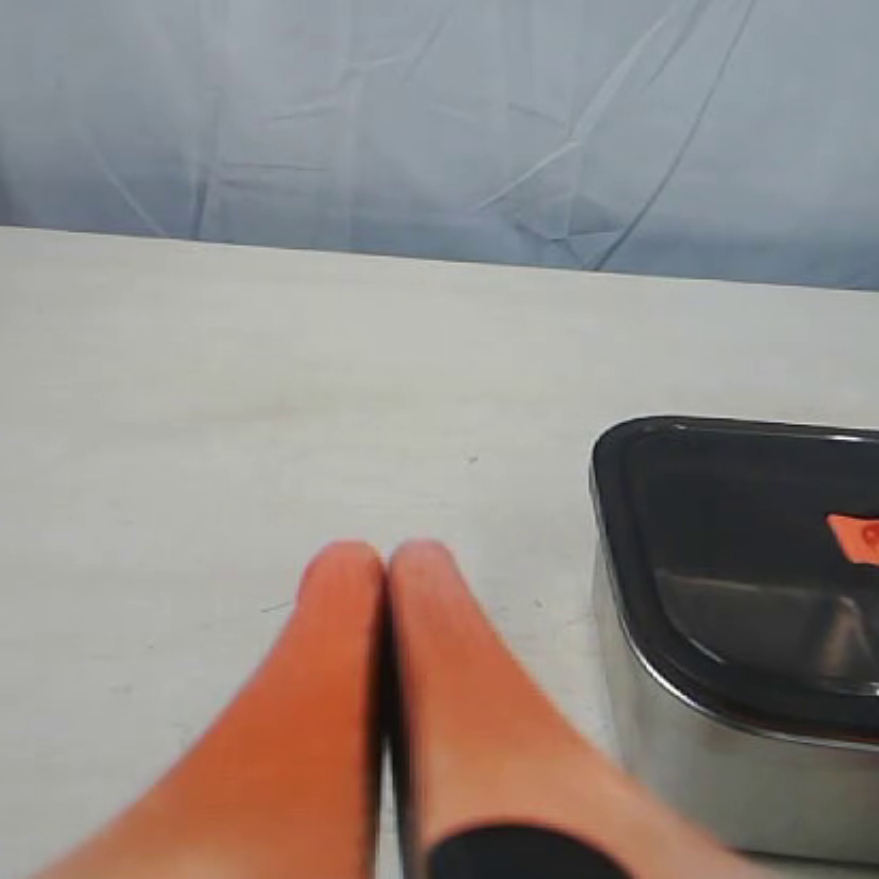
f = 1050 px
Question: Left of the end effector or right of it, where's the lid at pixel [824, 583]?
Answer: right

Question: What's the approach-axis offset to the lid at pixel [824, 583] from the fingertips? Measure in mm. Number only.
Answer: 173

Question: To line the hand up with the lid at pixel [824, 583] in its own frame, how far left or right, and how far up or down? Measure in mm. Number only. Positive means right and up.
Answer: (135, -108)

